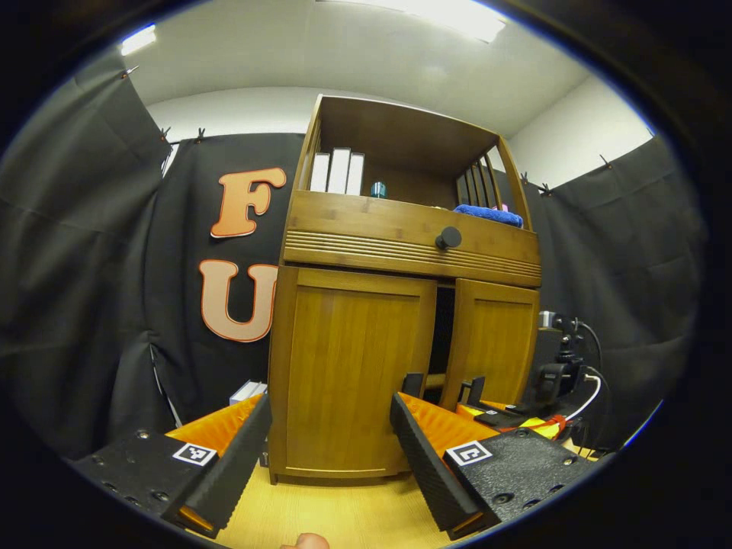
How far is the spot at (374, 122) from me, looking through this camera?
640 millimetres, roughly.
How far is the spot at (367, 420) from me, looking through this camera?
376 millimetres, roughly.
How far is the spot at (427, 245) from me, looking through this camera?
439 millimetres, roughly.
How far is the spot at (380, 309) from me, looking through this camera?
408 millimetres, roughly.
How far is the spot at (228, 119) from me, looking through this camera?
924 millimetres, roughly.
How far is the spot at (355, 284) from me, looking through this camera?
402 millimetres, roughly.
